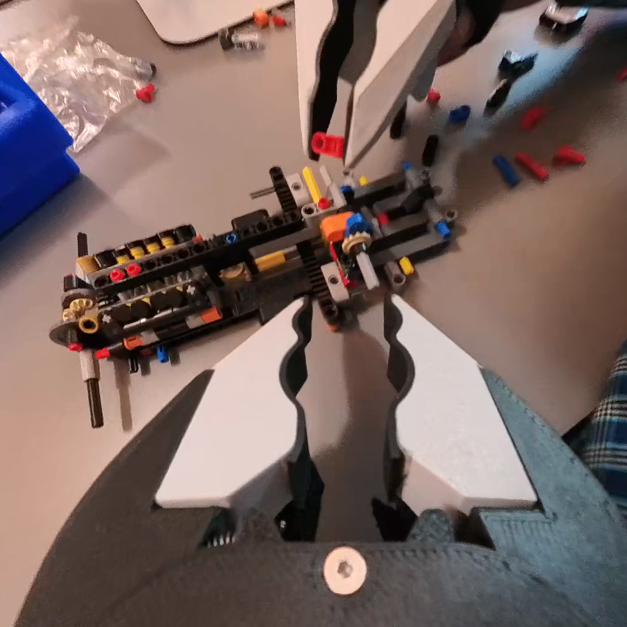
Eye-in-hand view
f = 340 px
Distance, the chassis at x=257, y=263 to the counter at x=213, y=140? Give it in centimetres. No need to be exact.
13 cm
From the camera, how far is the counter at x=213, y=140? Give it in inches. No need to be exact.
10 in
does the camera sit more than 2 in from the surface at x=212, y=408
yep
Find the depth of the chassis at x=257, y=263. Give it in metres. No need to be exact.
0.19 m
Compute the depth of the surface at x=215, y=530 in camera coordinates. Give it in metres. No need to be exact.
0.06 m
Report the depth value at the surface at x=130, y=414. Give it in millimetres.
180 mm
